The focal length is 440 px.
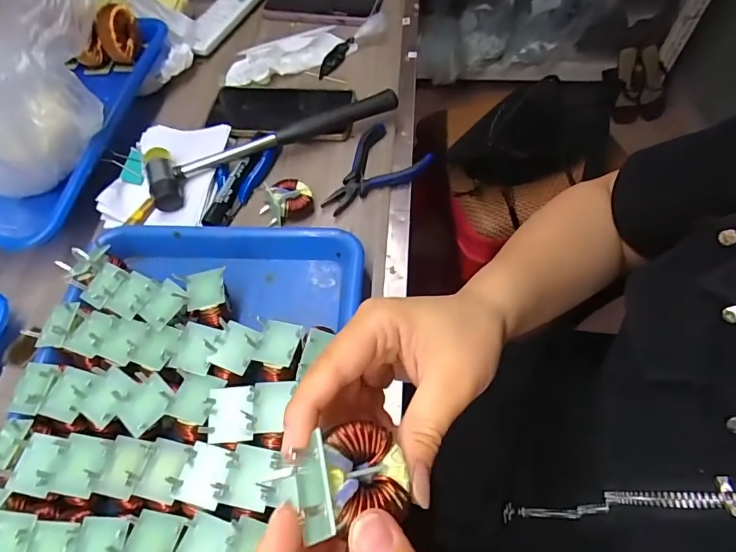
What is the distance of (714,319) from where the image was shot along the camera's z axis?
8.03 inches

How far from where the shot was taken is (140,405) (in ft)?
0.987

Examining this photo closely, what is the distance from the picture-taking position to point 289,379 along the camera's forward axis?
31.2 centimetres

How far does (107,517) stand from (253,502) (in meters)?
0.091

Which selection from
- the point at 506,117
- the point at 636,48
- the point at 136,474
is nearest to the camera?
the point at 136,474

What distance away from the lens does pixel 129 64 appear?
1.656 ft

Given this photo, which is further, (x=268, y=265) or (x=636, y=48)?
(x=636, y=48)

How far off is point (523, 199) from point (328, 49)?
35.5 cm

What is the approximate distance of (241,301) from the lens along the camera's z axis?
0.382 m

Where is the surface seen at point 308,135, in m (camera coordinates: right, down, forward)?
(-0.063, -0.146, 0.460)

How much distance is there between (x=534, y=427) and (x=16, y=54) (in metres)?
0.504

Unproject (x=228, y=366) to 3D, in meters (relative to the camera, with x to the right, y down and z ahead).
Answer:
(-0.100, 0.065, 0.312)

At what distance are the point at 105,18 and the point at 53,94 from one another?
5.42 inches

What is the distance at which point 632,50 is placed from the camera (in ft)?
4.535

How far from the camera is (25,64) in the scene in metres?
0.331

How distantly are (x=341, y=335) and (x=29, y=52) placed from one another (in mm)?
350

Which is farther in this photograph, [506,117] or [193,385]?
[506,117]

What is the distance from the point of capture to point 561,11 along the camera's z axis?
4.365ft

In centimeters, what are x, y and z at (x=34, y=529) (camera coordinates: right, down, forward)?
(-20.1, 15.2, 26.0)

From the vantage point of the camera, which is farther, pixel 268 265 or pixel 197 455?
pixel 268 265

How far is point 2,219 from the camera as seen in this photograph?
16.68 inches

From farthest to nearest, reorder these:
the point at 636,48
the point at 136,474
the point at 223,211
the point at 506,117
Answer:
the point at 636,48 > the point at 506,117 > the point at 223,211 > the point at 136,474

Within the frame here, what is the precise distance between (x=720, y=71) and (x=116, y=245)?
5.561 feet
